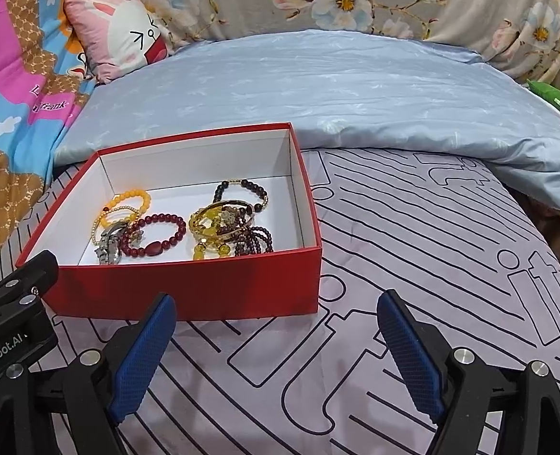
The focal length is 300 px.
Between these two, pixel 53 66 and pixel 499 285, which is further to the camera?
pixel 53 66

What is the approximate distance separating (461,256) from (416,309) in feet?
0.25

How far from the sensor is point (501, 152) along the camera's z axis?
0.35 metres

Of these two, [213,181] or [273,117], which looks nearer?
[213,181]

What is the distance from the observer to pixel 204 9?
857 millimetres

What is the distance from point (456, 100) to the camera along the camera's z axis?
1.547 ft

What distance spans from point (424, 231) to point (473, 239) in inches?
2.12

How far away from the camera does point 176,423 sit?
14.8 cm

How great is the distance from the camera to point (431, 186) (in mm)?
310

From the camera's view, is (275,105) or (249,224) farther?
(275,105)

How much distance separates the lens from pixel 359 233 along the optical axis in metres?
0.26

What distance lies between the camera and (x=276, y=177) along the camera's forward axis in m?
0.34

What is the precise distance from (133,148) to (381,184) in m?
0.28

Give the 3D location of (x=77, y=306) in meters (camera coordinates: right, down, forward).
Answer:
(-0.160, 0.064, 0.191)

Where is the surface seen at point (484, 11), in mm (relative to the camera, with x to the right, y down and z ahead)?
(756, -784, 672)

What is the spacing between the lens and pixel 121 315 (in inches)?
7.82

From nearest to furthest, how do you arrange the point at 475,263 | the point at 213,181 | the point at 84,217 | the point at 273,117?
the point at 475,263, the point at 84,217, the point at 213,181, the point at 273,117

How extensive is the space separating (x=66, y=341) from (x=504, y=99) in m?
0.92

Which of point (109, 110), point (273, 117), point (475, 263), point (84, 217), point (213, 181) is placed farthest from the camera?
point (109, 110)

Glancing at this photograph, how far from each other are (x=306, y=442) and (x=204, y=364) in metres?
0.08

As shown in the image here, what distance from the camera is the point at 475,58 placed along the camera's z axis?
81.6 centimetres

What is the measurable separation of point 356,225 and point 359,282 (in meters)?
0.07

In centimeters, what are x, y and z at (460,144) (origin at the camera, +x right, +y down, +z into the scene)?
(25.3, -11.4, 35.1)
